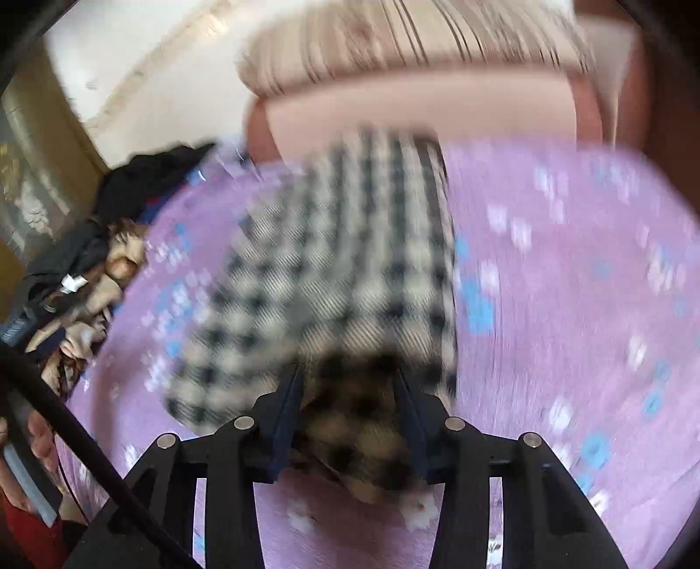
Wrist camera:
Which sits in front relative to the camera, the point at (281, 159) or the point at (379, 353)?
Answer: point at (379, 353)
Find the distance between the point at (202, 446) and the camera. Give it in inches. Digits only.
Answer: 2.7
Is the point at (442, 454) farther from the camera than the point at (477, 162), or is it the other way around?
Answer: point at (477, 162)
Give me the depth of the point at (370, 511). Give it in inches. Digits only.
Answer: 4.9
I'm wondering how far the point at (370, 511) is from the point at (379, 353). Give it in inches. Digits only.
Answer: 4.0
From the camera, how far is the point at (240, 89) in inches? Digits only.
Answer: 23.1
